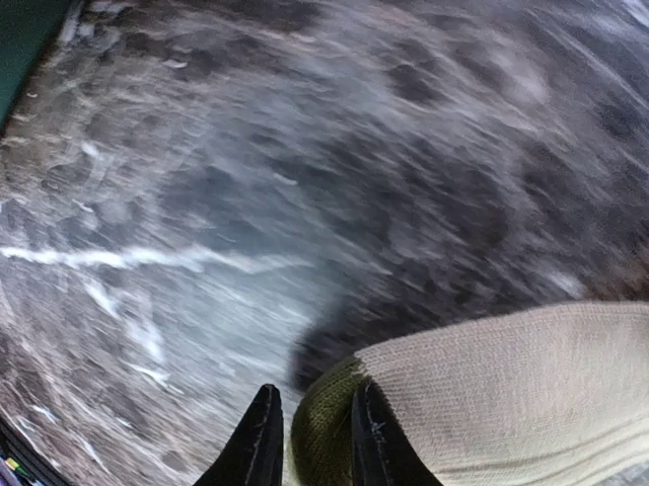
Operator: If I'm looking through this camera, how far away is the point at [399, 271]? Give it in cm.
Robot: 8.6 cm
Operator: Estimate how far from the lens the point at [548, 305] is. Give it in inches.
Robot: 3.0 in
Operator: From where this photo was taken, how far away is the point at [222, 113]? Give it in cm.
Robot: 8.9 cm
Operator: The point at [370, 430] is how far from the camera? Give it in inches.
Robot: 2.9 in
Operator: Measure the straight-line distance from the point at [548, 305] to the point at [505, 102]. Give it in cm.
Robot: 5.3 cm
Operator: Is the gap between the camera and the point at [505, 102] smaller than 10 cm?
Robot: yes
